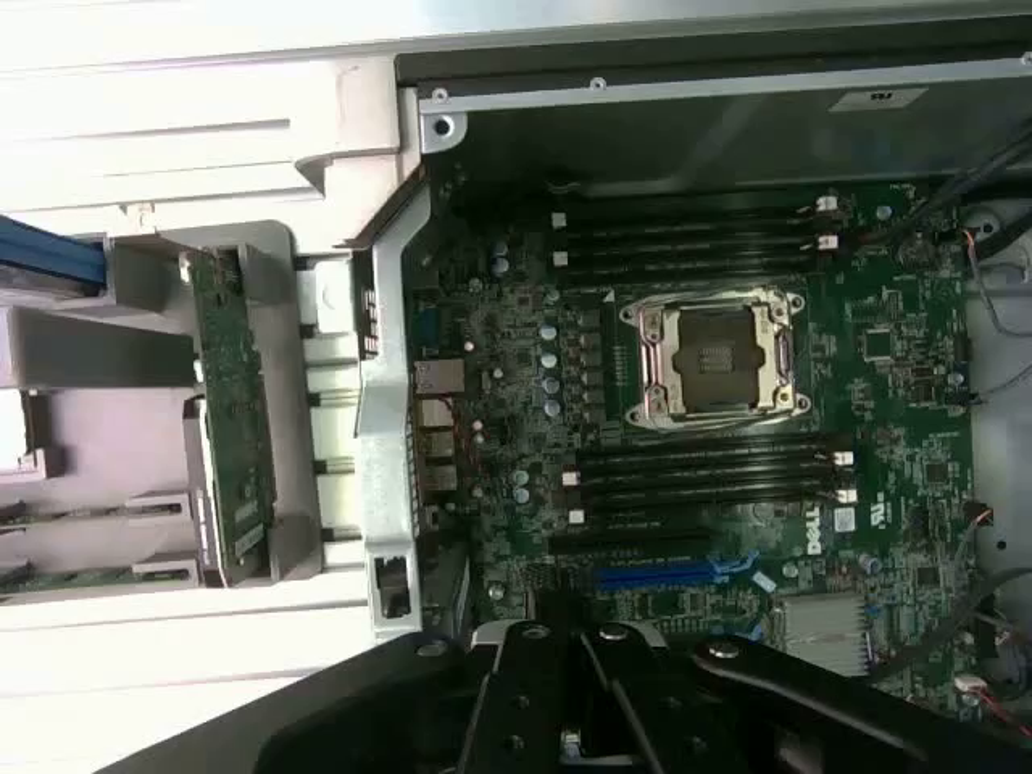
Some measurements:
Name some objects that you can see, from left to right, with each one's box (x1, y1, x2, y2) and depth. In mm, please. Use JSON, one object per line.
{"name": "blue plastic part", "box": [0, 216, 106, 285], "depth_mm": 272}
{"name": "green computer motherboard", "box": [406, 184, 974, 676], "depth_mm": 350}
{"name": "black RAM slot", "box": [547, 527, 713, 555], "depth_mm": 350}
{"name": "black RAM slot", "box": [556, 253, 821, 285], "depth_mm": 345}
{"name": "black RAM slot", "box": [580, 458, 835, 498], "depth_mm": 350}
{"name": "black RAM slot", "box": [584, 477, 834, 514], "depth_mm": 349}
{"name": "blue plastic part", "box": [595, 551, 758, 592], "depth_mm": 348}
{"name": "silver CPU socket", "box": [619, 287, 811, 431], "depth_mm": 348}
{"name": "black cable", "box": [864, 568, 1032, 684], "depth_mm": 347}
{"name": "black cable", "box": [977, 210, 1032, 261], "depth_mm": 348}

